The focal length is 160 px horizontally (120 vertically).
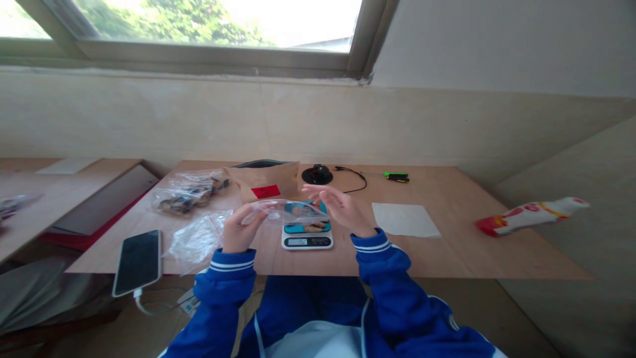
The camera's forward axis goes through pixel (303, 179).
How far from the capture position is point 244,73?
42.4 centimetres

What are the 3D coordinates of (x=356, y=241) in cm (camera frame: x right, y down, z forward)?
(9.2, 14.3, 27.7)

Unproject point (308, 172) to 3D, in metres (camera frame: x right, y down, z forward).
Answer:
(0.021, -0.041, 0.644)

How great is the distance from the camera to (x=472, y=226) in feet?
1.581

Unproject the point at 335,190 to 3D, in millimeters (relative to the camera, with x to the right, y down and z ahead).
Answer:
(57, 25, 282)

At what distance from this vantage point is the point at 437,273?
370mm

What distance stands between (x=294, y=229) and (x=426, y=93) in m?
0.653

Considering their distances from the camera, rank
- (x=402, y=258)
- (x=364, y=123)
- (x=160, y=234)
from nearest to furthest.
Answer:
(x=402, y=258), (x=160, y=234), (x=364, y=123)

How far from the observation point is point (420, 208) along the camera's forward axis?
0.526m

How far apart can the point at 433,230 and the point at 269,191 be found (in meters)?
0.498

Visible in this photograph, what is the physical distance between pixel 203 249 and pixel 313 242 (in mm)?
271

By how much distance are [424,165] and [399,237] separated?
461 millimetres

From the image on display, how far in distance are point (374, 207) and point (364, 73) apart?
515mm

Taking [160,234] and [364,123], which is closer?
[160,234]

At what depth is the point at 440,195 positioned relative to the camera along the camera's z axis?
570mm

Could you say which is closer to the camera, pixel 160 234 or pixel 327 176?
pixel 160 234

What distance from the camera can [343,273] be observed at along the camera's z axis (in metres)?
0.374

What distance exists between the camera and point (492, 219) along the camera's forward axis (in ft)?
1.440

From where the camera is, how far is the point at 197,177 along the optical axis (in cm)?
54.0

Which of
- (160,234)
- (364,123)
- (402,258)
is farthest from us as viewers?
(364,123)

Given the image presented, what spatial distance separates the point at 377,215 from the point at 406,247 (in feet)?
0.409

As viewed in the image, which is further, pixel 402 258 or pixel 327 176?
pixel 327 176

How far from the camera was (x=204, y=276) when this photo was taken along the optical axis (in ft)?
0.795
